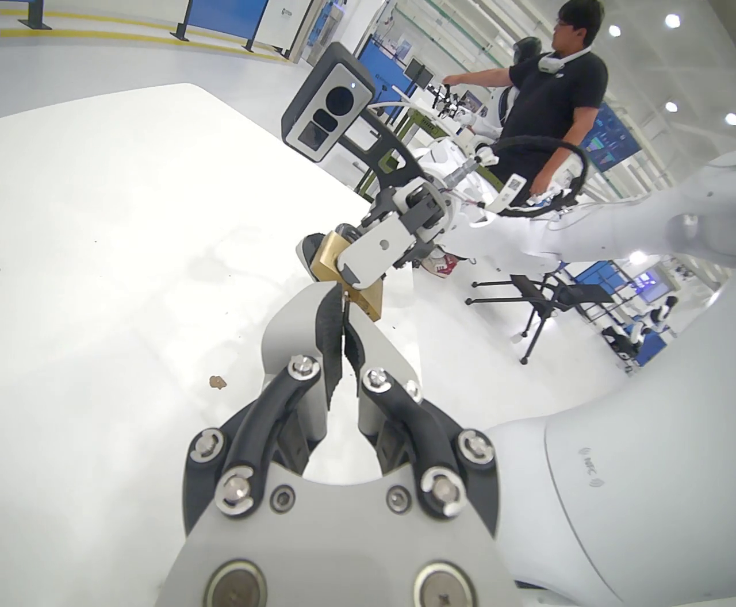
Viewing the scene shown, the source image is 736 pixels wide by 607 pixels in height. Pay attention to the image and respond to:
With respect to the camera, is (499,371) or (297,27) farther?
(297,27)

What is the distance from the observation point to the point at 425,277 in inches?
86.69

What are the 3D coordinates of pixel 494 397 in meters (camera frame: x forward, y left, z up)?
(1.707, -0.926, -0.571)

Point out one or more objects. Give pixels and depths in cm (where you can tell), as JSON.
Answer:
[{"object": "key", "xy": [347, 299]}, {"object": "small brown stain", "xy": [217, 381], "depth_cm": 23.2}]

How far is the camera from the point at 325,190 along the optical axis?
0.58 meters

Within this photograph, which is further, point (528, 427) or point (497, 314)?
point (497, 314)

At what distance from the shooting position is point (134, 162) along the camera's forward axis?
0.33 m

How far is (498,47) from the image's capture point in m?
4.04

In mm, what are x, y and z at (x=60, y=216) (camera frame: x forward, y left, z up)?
(236, 267, 84)

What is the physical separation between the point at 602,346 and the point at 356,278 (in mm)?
6164

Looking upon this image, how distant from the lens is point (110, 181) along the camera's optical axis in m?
0.29

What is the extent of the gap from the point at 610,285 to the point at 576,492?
666.1 centimetres

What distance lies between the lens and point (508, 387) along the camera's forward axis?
73.95 inches

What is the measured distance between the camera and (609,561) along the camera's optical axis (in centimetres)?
21.8

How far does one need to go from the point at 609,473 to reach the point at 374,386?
31.6 centimetres

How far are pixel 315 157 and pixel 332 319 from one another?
15.1 cm

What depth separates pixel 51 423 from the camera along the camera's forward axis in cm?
15.6

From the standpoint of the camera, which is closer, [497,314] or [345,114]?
[345,114]
